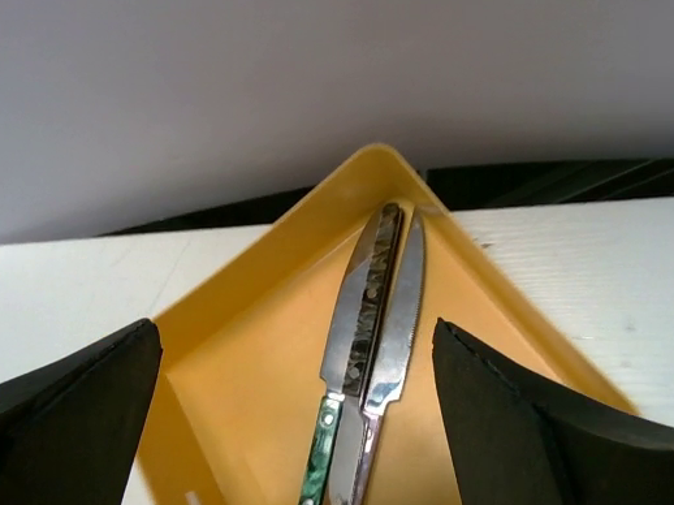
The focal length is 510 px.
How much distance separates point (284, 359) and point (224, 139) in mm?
138

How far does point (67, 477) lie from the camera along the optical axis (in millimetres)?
92

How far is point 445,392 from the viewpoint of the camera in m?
0.138

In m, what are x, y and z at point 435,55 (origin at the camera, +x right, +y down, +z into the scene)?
(0.045, -0.090, 0.239)

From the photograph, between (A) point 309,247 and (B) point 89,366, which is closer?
(B) point 89,366

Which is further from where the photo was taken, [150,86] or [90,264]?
[90,264]

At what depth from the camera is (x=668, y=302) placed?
262mm

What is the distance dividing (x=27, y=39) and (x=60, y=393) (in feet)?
0.686

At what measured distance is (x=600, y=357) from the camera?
0.259m

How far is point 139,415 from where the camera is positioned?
0.432 ft

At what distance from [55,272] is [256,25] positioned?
11.30 inches

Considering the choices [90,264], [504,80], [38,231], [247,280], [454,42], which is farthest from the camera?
[38,231]

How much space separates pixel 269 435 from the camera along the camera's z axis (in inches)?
11.67

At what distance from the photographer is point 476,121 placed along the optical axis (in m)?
0.283

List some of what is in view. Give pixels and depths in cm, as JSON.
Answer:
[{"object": "silver knife", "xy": [404, 296], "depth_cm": 29.8}, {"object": "yellow tray", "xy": [238, 400], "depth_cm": 31.1}, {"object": "teal-handled knife", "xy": [349, 335], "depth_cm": 29.9}]

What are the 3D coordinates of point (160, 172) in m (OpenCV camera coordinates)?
(-0.118, -0.053, 0.339)

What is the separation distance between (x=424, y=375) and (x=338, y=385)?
49mm

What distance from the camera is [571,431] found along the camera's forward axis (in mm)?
74
